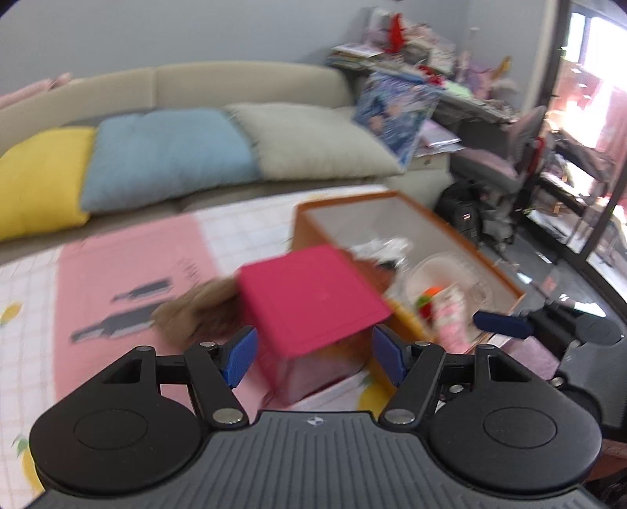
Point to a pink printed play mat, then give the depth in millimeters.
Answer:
(133, 274), 413 millimeters

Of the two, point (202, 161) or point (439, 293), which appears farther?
point (202, 161)

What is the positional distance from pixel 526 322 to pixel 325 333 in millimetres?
171

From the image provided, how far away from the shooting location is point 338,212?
1.546 ft

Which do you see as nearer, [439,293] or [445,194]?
[439,293]

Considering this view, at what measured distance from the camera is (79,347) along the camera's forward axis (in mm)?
295

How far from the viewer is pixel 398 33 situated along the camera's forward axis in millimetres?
1306

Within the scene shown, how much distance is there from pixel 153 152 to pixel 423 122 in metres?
0.849

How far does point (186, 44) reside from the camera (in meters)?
0.993

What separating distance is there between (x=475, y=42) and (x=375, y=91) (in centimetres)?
164.6

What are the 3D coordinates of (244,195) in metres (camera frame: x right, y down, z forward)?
(-0.167, -0.159, 0.670)

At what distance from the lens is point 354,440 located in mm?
53

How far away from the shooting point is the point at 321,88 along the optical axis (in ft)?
4.345

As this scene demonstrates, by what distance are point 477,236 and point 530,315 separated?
1019 millimetres

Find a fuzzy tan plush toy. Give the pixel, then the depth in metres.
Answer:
(200, 309), 0.308 metres

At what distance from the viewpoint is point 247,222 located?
562 mm

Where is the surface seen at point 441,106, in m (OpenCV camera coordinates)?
(0.666, -0.825, 1.279)

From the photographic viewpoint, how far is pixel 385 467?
45 mm
